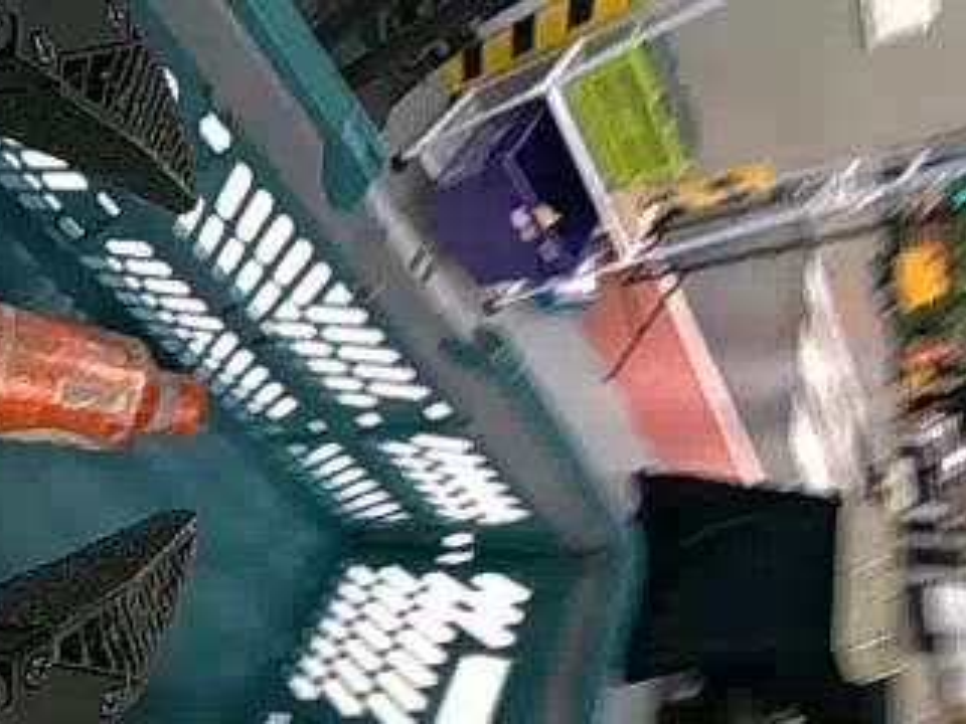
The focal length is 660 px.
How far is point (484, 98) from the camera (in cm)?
201.9
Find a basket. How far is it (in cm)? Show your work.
Pixel: (617, 95)
Endpoints: (604, 64), (651, 178)
Span in the image = sqrt((651 - 604)^2 + (178 - 64)^2) = 123 px
True span: about 30.7 cm
Depth = focal length * true span / span in the image = 660 * 30.7 / 123 = 164.7 cm
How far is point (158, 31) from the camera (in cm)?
23.2
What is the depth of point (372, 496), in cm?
44.9
